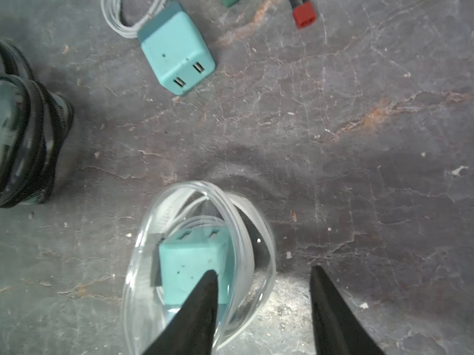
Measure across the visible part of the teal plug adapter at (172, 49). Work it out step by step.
True size ≈ 4.1 cm
Edge pixels: (150, 64), (199, 32)
Apparent size = √((199 − 150)² + (64 − 32)²) = 59 px
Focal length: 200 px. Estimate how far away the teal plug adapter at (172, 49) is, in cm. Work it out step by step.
Distance = focal length × true size / apparent size = 200 × 4.1 / 59 = 13.9 cm
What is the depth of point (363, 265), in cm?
12.6
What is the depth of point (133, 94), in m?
0.177
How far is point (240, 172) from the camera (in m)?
0.149
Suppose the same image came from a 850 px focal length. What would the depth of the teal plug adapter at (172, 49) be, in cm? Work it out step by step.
Distance = focal length × true size / apparent size = 850 × 4.1 / 59 = 59.1 cm
